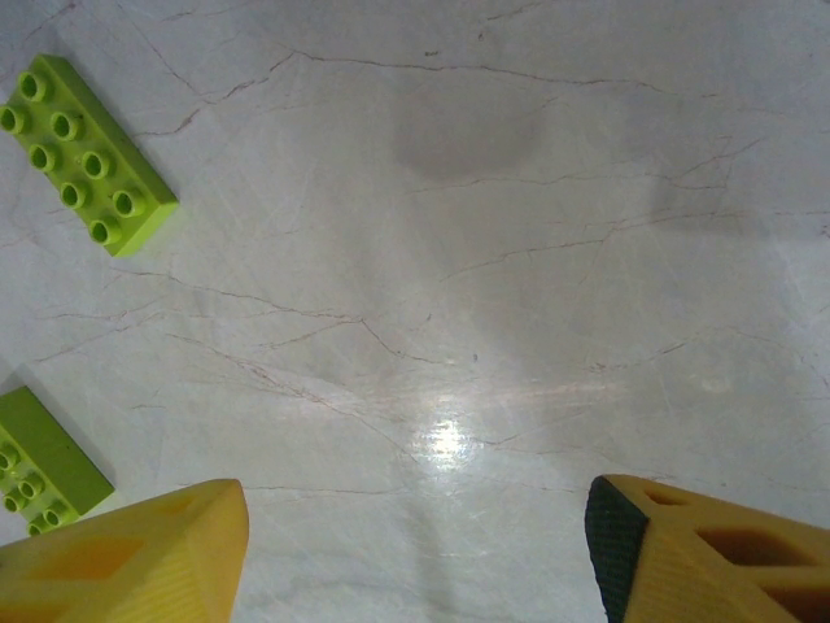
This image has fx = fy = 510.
Prompt: What translation of the gripper, in its own frame, lands the fingertips on the studs-up lime brick near (x=56, y=117) (m)? Number only. Use signs: + is right and down and forward.
Response: (-0.118, -0.057, 0.110)

